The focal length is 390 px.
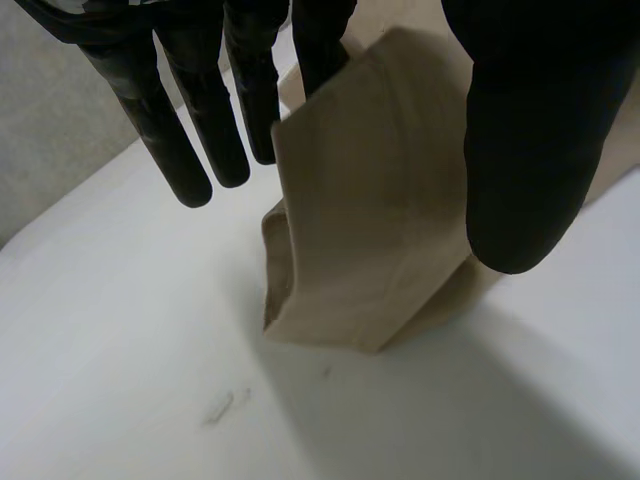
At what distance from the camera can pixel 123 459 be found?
18.6cm

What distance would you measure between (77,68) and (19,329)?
0.399 meters

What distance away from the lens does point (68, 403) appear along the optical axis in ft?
0.784

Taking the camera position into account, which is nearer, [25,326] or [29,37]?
[25,326]

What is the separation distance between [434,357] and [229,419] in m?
0.093

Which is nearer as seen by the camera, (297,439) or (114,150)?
(297,439)

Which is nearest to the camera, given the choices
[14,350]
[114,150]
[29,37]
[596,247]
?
[596,247]

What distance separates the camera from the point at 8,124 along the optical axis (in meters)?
0.555

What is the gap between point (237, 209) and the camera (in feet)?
0.977

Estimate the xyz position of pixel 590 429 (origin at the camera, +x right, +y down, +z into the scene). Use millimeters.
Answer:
(75, 52, 108)

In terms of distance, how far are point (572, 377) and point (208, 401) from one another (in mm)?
149

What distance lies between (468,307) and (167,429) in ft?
0.487

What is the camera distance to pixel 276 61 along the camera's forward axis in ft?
1.763

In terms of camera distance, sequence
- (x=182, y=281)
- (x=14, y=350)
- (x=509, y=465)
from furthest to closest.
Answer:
(x=14, y=350) → (x=182, y=281) → (x=509, y=465)

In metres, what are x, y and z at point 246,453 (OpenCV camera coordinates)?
(-0.030, 0.084, 0.156)

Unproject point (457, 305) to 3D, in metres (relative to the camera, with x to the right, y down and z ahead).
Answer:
(0.053, 0.024, 0.153)

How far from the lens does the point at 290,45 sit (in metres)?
0.558

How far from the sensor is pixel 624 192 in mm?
152

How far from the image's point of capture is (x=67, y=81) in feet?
1.847

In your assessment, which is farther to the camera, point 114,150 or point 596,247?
point 114,150

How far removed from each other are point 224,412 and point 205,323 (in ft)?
0.205

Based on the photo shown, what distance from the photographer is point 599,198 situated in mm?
156

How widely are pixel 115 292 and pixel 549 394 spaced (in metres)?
0.298
